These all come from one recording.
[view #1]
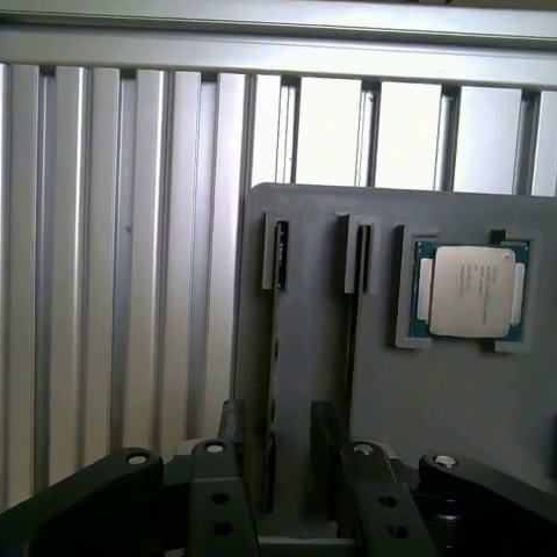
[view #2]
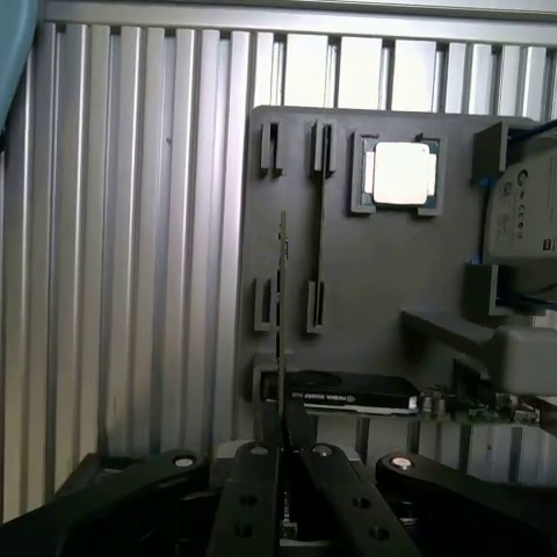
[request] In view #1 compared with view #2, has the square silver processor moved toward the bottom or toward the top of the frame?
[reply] toward the bottom
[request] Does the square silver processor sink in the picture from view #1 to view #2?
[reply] no
